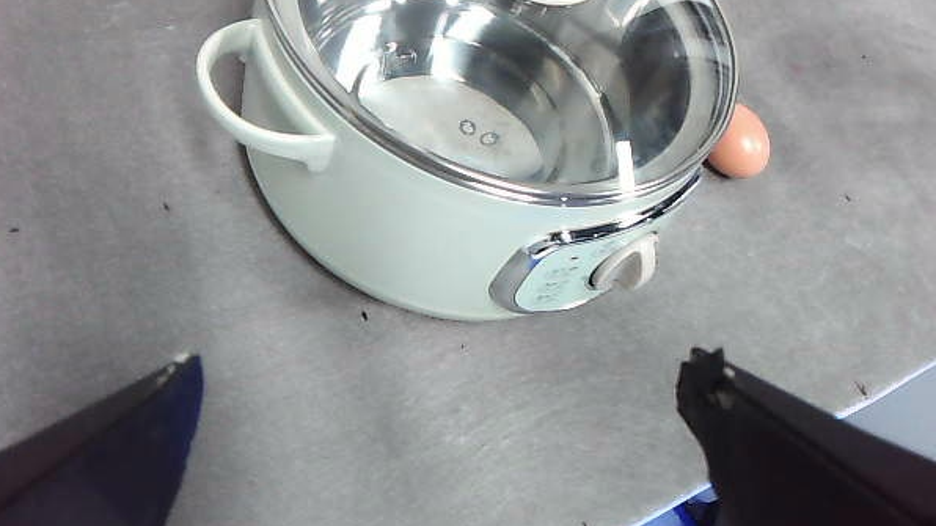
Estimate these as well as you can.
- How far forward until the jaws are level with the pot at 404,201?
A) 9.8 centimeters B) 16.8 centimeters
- B)
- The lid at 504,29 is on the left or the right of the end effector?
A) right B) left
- A)
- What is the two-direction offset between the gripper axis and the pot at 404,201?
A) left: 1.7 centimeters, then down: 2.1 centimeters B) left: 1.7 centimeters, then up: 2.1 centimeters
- A)
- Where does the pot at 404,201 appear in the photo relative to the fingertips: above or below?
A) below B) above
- B)
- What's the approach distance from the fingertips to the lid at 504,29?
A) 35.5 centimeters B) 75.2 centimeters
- A)
